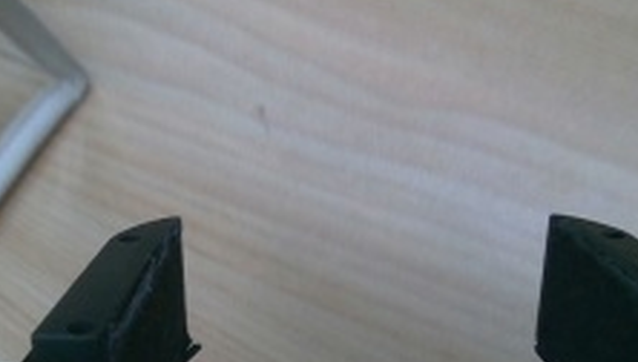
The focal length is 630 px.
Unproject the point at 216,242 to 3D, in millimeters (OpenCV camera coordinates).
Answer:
(-29, 18, 177)

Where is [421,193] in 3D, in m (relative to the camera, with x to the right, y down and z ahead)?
(0.029, 0.004, 0.178)

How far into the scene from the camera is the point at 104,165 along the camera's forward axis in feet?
0.62

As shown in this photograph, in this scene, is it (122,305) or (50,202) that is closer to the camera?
(122,305)

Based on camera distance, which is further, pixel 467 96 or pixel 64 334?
pixel 467 96

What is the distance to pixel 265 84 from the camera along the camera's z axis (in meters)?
0.20

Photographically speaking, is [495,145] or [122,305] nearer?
[122,305]

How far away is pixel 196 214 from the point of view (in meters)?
0.18

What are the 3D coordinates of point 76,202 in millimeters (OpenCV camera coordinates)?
(-73, 7, 186)

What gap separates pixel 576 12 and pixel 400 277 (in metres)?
0.10

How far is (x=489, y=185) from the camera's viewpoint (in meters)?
0.18

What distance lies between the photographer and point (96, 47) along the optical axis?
209mm

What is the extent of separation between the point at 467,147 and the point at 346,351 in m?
0.07

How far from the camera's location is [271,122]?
0.19 meters

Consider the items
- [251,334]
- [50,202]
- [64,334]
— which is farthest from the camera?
[50,202]

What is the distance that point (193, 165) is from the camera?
18.8cm

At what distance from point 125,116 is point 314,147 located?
61 mm

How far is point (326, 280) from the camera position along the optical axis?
17.1 cm

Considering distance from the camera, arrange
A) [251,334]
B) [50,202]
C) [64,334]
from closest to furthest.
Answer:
[64,334]
[251,334]
[50,202]

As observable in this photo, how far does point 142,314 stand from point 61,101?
5.41 inches

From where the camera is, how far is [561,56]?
0.19m

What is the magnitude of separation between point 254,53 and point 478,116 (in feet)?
0.24

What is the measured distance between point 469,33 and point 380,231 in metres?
0.07
